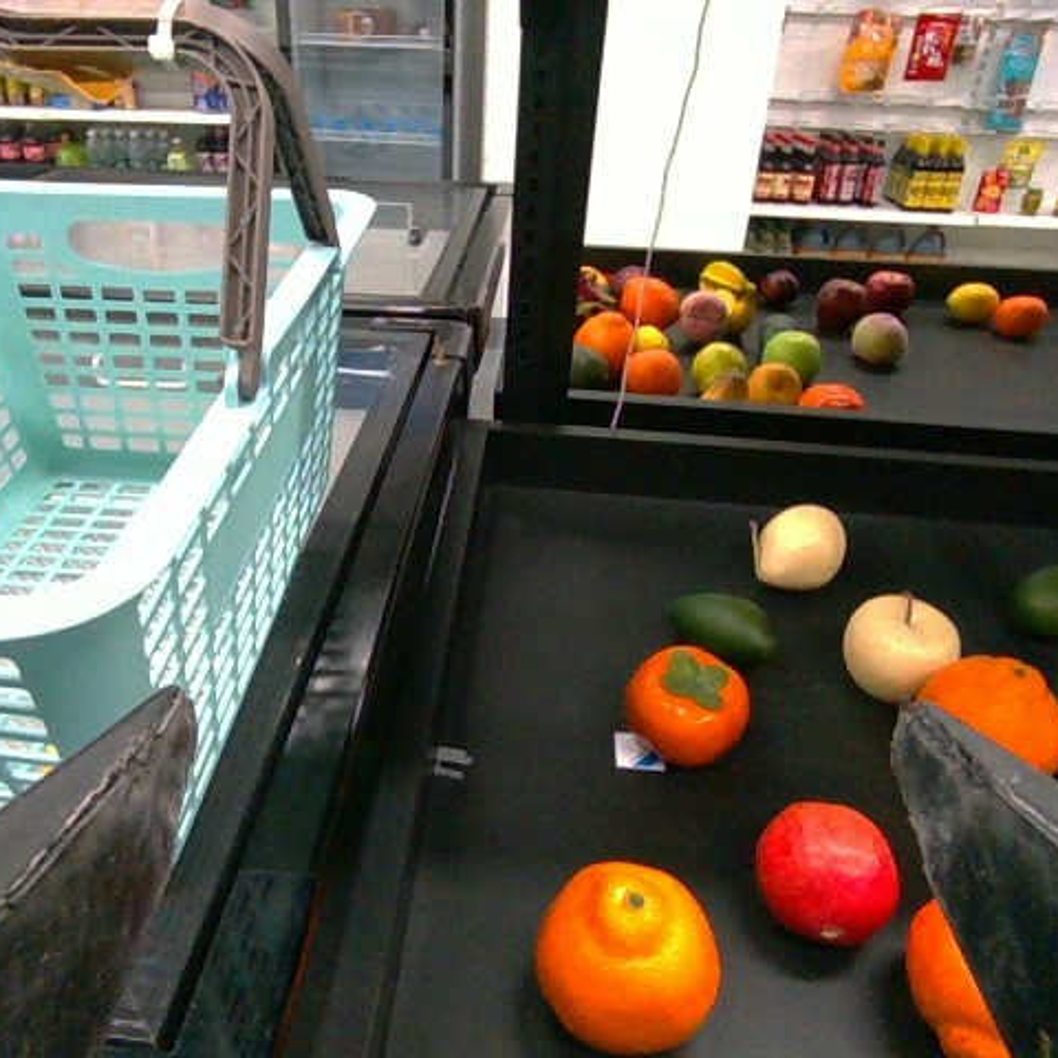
Operator: To slide the pear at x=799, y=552 away from the centre of the photo, which side of it should you push on, left or right?
[A] right [B] left
Robot: B
Operator: Does moving the pear to the image centre require increasing its x-coordinate?
[A] no [B] yes
Robot: A
Operator: After turning the picture upside down, would the red fruit at x=827, y=871 end up nearer the bottom edge than the pear?
[A] yes [B] no
Robot: B
